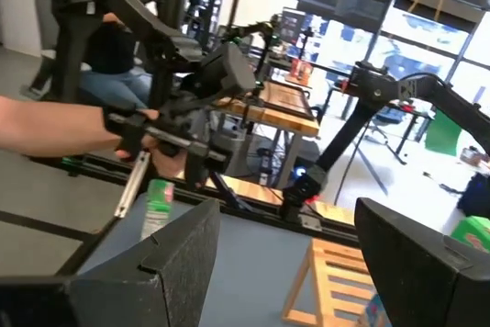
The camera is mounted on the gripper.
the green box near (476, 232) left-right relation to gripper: right
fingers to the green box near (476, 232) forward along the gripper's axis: 21.8 centimeters
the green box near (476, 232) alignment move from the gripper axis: 25.0 centimeters to the right and 14.9 centimeters down
